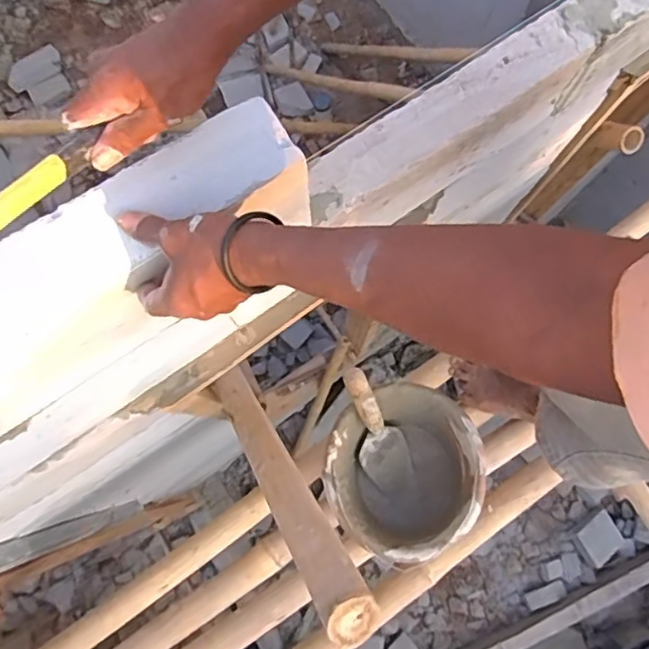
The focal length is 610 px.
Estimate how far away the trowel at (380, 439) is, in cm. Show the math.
Edges: (353, 365), (386, 493)
True size: about 22.3 cm
Apparent size = sqrt((386 - 353)^2 + (493 - 365)^2) = 132 px
Depth = focal length * true size / apparent size = 610 * 22.3 / 132 = 103.1 cm
